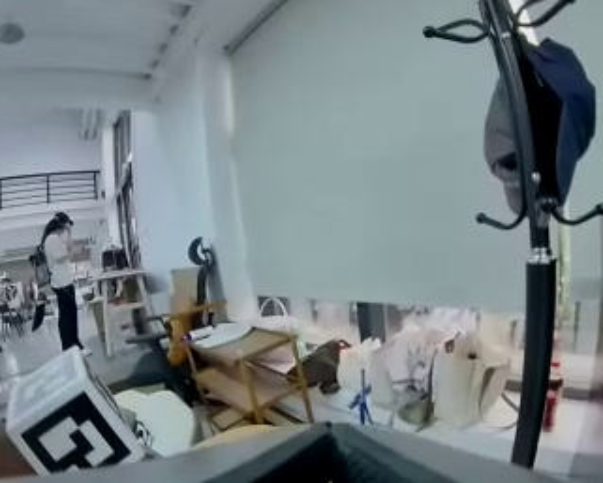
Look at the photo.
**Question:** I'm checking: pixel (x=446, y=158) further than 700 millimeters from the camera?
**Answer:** Yes

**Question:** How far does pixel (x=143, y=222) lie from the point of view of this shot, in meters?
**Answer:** About 3.345 meters.

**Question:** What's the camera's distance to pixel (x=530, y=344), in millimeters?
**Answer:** The camera is 355 millimeters from pixel (x=530, y=344).

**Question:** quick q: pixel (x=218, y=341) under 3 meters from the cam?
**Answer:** Yes

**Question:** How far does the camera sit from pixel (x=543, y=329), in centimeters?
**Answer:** Roughly 33.8 centimeters.

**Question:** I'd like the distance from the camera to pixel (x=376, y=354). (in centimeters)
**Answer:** 95.5 centimeters, roughly.

